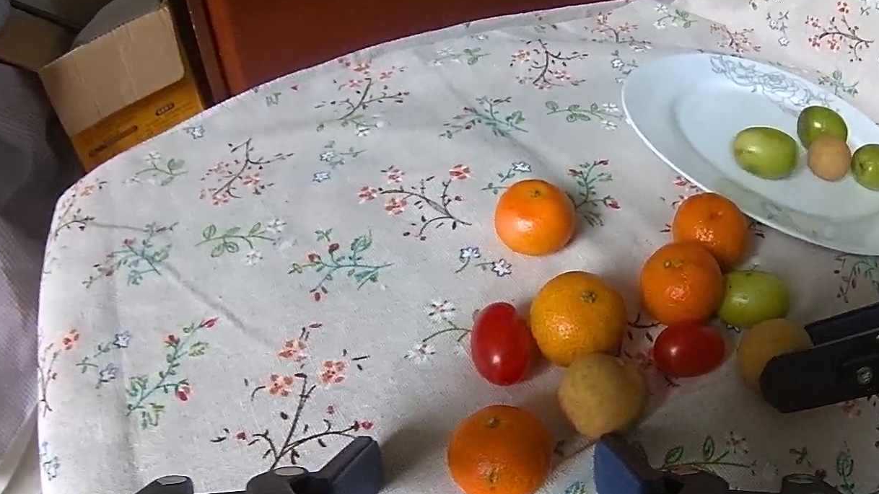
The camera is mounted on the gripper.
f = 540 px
* **true width of the small round orange mandarin at pixel (499, 453) (cm):** 3.0
* **depth at the floral-printed tablecloth at pixel (259, 266) (cm):** 22.1
* **the small round orange mandarin at pixel (499, 453) z distance from camera (cm):** 14.3
